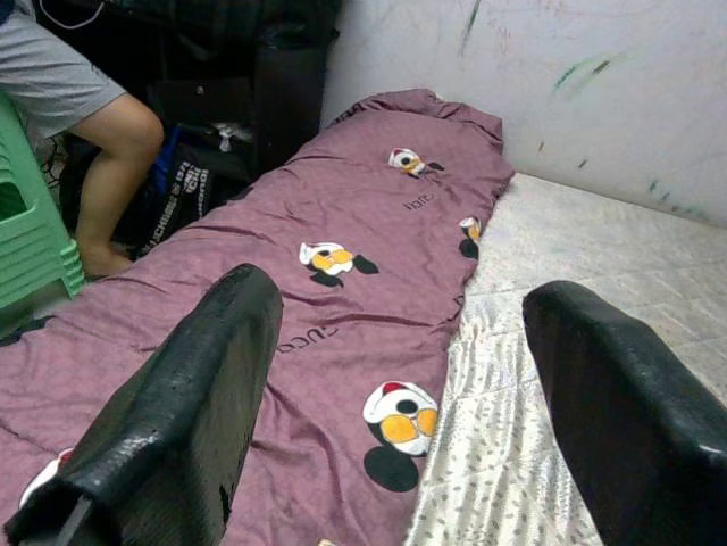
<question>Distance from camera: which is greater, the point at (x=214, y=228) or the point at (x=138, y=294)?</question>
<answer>The point at (x=214, y=228).</answer>
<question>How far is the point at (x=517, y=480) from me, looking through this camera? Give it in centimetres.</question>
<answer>About 47.7 centimeters.</answer>
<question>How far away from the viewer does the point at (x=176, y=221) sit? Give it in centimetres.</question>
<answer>About 119.3 centimeters.</answer>
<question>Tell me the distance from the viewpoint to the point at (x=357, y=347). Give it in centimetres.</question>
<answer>About 57.0 centimeters.</answer>
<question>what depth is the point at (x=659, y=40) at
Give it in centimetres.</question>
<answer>About 105.2 centimeters.</answer>
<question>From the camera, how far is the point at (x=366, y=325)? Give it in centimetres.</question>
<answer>About 60.9 centimeters.</answer>
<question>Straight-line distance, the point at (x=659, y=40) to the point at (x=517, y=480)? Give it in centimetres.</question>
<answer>About 106.5 centimeters.</answer>
